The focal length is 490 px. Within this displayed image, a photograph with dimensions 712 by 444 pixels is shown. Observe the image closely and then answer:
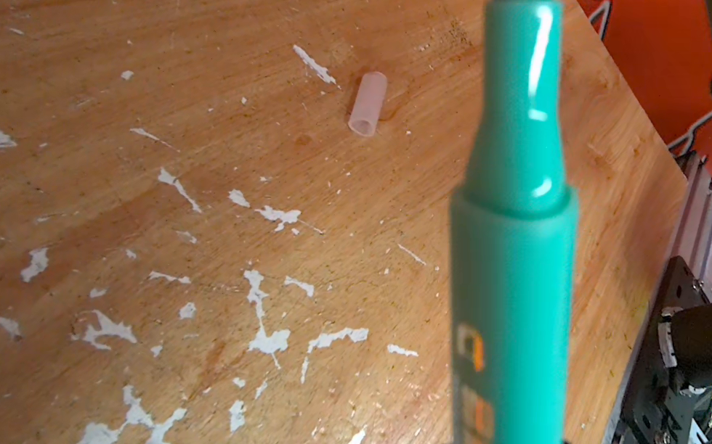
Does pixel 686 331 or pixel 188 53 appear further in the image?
pixel 686 331

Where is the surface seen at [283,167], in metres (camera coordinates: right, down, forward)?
(-0.033, -0.026, 0.263)

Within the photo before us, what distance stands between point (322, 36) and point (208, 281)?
0.500ft

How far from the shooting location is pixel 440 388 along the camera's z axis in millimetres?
264

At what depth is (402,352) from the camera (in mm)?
261

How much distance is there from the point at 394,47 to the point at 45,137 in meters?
0.196

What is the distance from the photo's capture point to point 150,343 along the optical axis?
0.213 metres

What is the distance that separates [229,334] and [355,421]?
0.068 m

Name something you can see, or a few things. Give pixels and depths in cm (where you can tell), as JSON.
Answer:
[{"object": "loose cap", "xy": [368, 104], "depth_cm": 29.9}, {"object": "green pen", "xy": [514, 262]}]

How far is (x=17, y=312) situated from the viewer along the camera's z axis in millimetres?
200

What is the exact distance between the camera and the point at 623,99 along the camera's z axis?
495 mm

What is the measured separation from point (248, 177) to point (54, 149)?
70mm

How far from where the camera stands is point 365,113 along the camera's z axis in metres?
0.296

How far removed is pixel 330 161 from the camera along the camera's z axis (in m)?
0.278

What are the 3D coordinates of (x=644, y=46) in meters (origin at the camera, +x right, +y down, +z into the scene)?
(0.370, -0.214, 0.554)

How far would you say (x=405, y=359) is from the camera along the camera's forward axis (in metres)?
0.260

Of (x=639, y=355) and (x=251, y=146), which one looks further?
(x=639, y=355)

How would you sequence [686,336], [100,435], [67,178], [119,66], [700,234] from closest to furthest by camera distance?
[100,435] → [67,178] → [119,66] → [686,336] → [700,234]
